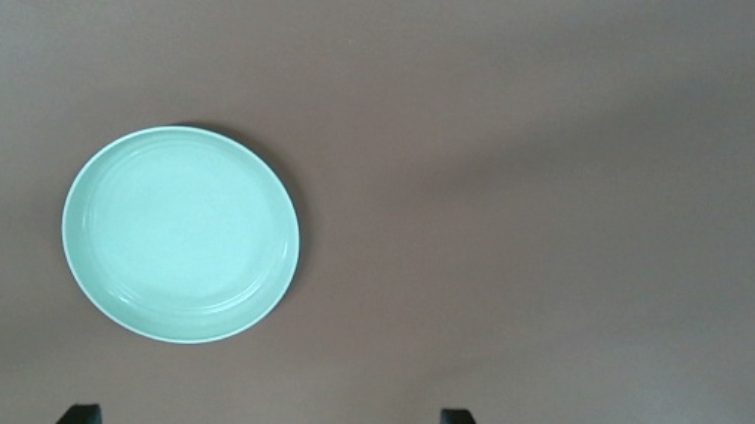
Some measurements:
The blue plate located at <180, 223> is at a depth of 49.8 centimeters.
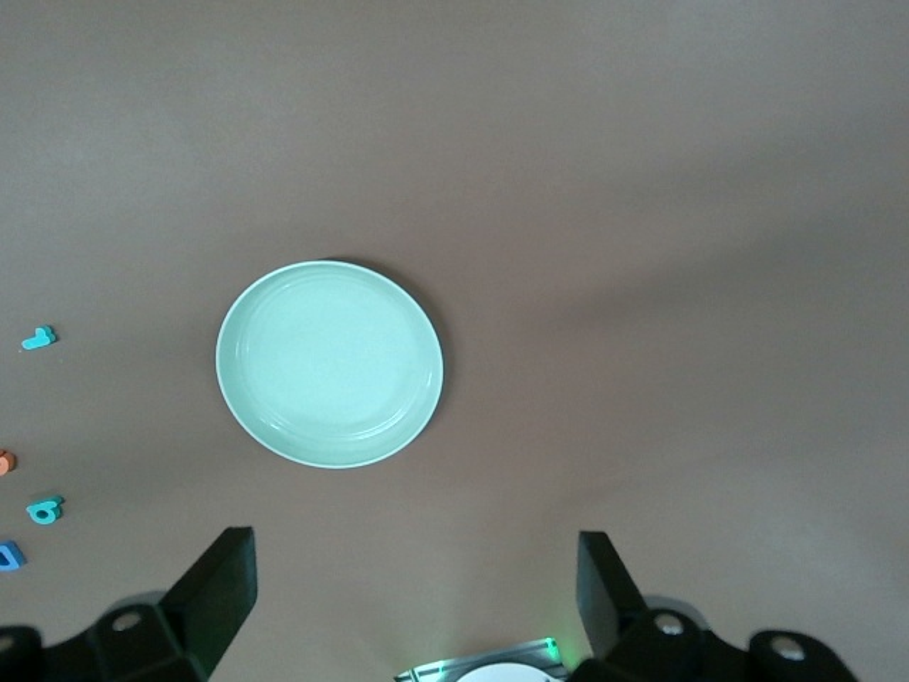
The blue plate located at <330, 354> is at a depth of 49.8 centimeters.
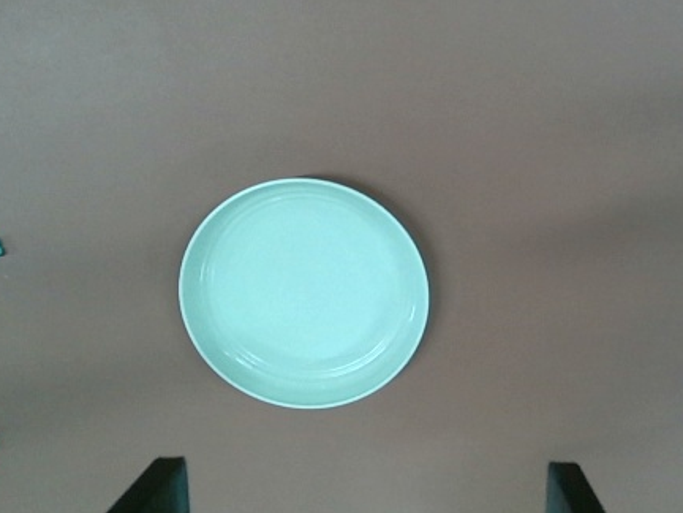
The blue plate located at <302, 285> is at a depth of 50.2 centimeters.
